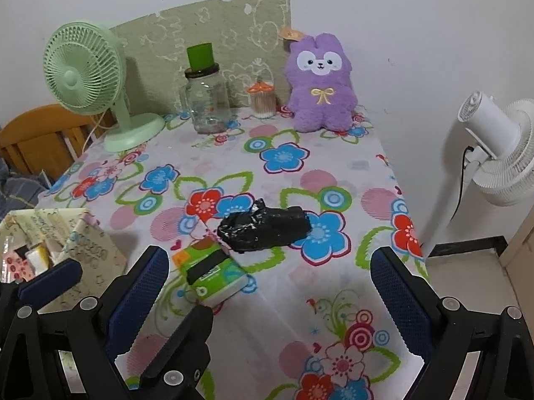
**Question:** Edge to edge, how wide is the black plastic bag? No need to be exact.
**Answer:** About 57 mm across.

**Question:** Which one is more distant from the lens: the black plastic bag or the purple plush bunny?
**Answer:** The purple plush bunny, by depth.

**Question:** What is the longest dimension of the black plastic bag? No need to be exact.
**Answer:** My estimate is 105 mm.

